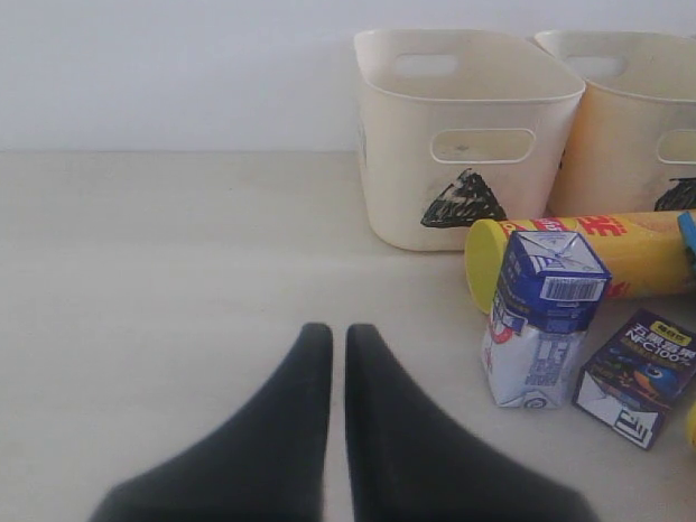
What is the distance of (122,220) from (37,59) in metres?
0.226

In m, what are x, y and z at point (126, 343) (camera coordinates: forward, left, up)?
(0.406, 0.161, -0.059)

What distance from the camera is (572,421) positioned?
0.353 m

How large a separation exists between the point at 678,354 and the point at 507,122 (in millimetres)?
199

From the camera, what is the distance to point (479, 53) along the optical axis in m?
0.616

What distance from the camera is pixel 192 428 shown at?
1.135ft

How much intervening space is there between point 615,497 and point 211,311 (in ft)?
0.969

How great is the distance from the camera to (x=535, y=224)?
14.20 inches

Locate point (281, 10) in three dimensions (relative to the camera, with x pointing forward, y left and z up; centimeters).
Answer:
(58.9, 7.2, 27.2)

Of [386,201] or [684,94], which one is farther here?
[684,94]

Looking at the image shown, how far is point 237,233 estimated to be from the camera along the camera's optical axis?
0.527 metres

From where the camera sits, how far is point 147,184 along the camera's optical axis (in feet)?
1.994

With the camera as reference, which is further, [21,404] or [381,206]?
[381,206]

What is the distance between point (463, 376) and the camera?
1.255ft

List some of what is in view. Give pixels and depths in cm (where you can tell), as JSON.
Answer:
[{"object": "triangle bin", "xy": [461, 160]}, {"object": "carton", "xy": [539, 317], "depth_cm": 31.1}]

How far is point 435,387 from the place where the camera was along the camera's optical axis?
0.374 metres

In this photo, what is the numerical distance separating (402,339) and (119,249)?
0.274 metres

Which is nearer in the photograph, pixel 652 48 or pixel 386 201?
pixel 386 201
